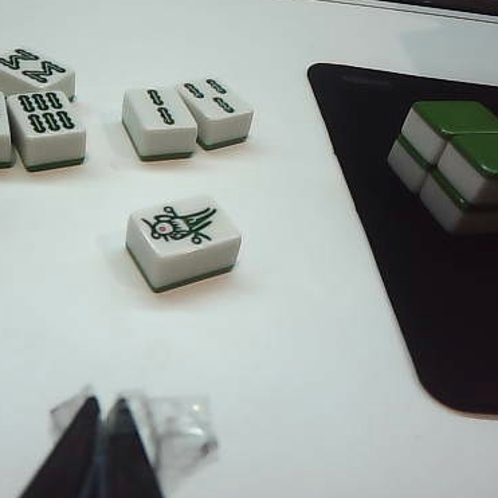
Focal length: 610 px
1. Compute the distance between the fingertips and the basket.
basket not visible
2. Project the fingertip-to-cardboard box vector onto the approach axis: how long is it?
not in this picture
